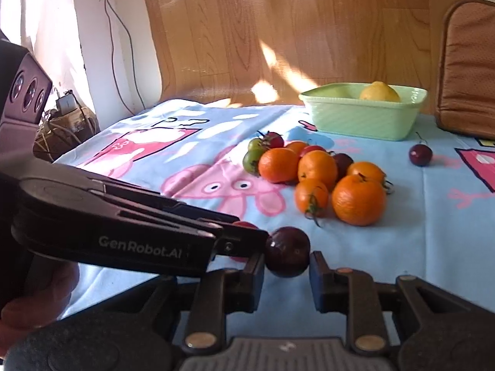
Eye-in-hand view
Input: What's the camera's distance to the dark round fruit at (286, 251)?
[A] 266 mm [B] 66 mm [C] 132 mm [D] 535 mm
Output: [C] 132 mm
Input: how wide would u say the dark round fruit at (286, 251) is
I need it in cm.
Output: 2.1 cm.
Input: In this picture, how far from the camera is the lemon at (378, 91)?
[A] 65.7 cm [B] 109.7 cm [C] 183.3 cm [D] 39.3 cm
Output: [D] 39.3 cm
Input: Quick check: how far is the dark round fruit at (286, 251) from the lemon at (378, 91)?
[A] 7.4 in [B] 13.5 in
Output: [B] 13.5 in
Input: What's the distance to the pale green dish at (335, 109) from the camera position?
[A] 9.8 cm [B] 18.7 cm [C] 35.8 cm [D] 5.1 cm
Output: [C] 35.8 cm
